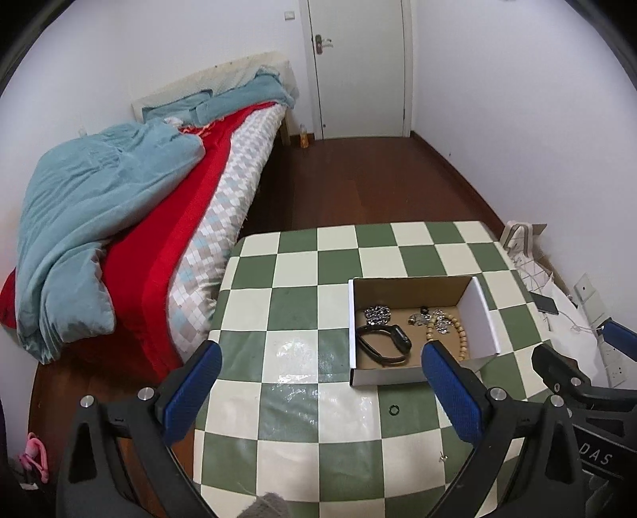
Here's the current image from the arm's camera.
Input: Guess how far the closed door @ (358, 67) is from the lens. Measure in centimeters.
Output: 151.4 cm.
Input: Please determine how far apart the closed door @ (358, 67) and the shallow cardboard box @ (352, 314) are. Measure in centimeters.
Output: 217.6 cm.
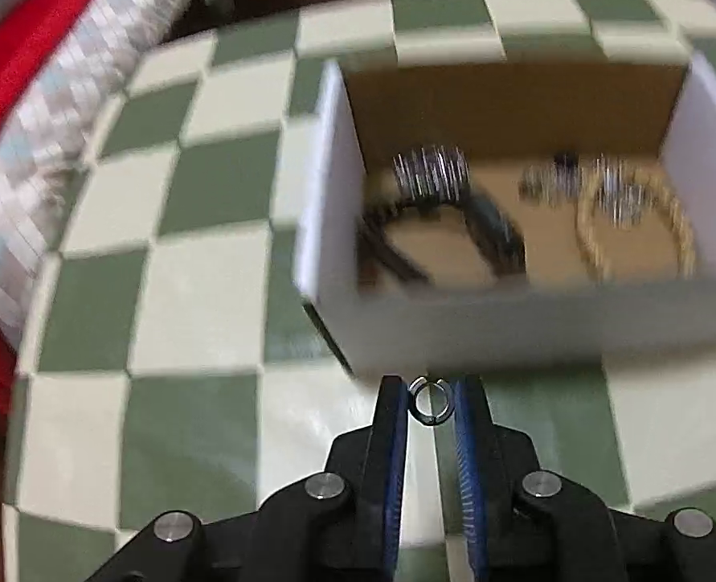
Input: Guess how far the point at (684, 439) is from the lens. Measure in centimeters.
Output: 16.6 cm.
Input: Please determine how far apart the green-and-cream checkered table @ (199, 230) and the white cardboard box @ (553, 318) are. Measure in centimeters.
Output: 19.4 cm.
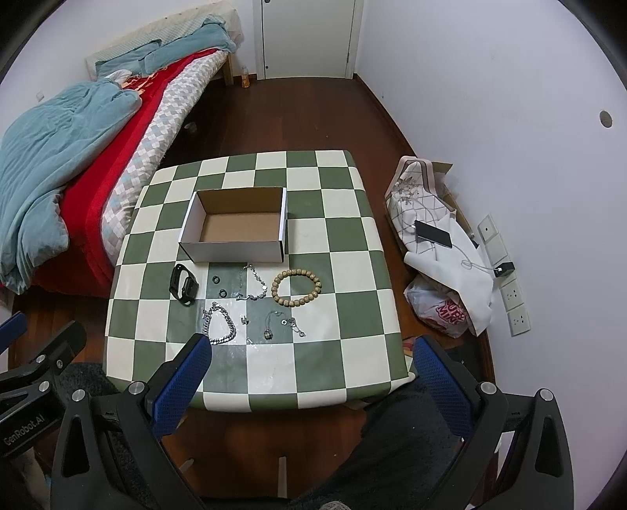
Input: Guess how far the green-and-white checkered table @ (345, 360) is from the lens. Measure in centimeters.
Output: 35.7 cm.
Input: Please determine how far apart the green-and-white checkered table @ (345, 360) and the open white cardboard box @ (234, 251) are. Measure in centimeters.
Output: 25.1 cm.
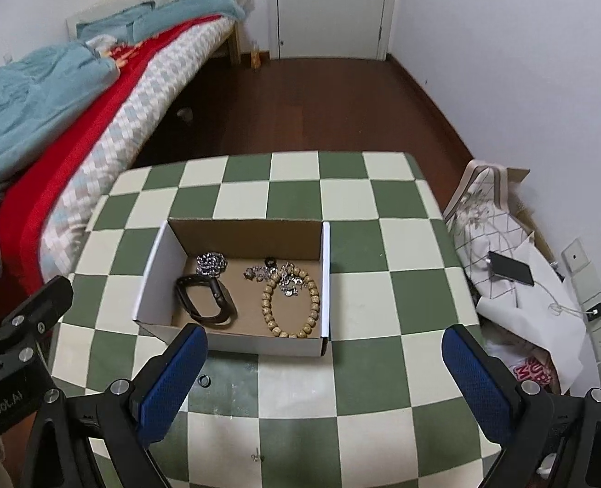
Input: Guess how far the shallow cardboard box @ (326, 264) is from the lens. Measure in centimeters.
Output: 24.9 cm.
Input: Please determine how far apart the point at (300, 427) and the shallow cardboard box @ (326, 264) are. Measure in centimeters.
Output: 15.8 cm.
